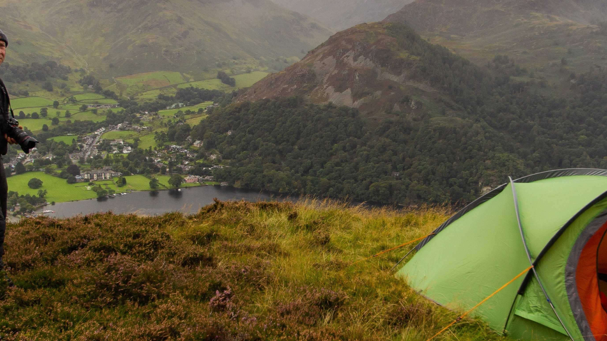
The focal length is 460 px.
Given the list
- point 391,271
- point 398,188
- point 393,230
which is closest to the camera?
point 391,271

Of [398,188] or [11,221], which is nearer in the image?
[11,221]

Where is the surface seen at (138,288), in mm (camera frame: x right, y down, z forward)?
(-1817, 1322, 5315)

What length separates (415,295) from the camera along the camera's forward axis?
19.3 feet

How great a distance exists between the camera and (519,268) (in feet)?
17.4

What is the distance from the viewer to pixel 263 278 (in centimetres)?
600

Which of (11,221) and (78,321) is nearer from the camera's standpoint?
(78,321)

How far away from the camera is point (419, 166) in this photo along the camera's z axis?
76.8 meters

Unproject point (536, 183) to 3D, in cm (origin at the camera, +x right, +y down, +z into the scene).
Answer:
(339, 20, 646)

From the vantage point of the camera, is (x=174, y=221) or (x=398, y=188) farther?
(x=398, y=188)

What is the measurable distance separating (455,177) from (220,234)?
71220 mm

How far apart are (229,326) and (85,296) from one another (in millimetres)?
1896

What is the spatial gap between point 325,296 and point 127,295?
2203 millimetres

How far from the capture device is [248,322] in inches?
171

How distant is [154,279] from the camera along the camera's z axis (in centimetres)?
555

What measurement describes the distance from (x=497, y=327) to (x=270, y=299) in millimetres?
2615

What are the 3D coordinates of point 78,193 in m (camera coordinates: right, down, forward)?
(-25.65, 2.79, 55.43)

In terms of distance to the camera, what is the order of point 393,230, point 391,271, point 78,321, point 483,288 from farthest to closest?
point 393,230 > point 391,271 > point 483,288 > point 78,321

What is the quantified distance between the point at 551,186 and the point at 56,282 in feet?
21.0

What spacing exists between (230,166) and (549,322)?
76660 millimetres

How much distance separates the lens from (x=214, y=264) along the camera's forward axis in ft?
21.5

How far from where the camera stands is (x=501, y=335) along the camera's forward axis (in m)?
5.08

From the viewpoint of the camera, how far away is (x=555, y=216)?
5336mm
